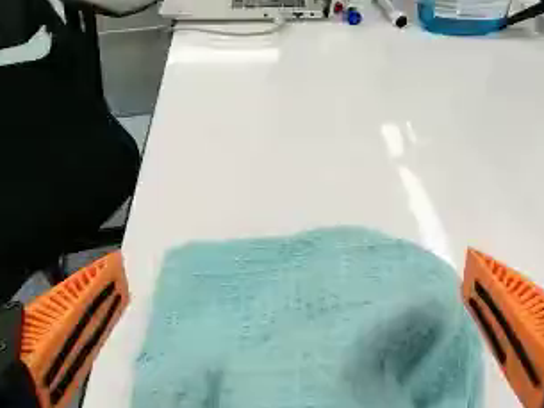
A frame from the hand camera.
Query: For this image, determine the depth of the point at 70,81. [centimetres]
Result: It's 81.0 centimetres away.
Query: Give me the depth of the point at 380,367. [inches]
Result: It's 7.2 inches away.
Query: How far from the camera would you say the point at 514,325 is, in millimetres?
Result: It's roughly 135 millimetres from the lens.
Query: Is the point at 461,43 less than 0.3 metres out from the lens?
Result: no
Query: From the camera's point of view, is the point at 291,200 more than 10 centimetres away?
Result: yes
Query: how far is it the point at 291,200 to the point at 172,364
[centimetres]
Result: About 15.1 centimetres apart.
